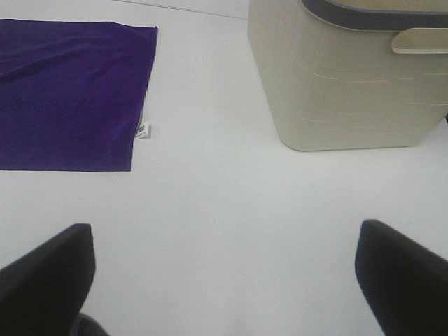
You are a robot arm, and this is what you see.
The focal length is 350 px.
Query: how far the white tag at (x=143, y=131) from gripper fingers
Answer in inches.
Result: Approx. 14.8 inches
